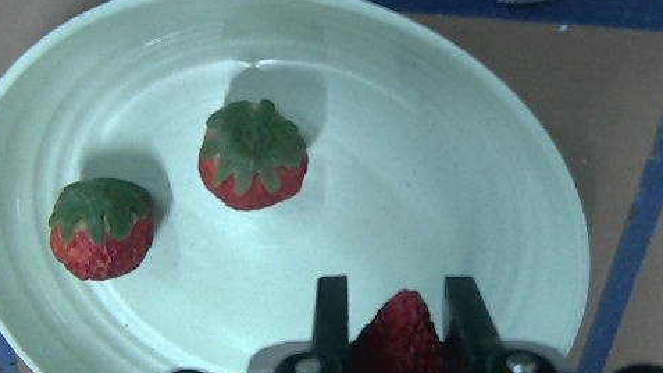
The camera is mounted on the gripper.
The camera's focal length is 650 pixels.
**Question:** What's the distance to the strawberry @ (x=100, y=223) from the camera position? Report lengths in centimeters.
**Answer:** 19.5

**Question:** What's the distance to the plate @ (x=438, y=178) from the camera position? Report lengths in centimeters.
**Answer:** 20.4

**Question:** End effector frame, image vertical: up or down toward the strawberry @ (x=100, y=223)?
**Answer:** up

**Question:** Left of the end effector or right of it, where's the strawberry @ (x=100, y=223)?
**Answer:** left

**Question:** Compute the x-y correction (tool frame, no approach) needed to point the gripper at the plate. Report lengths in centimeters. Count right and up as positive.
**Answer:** [1.5, 2.1]

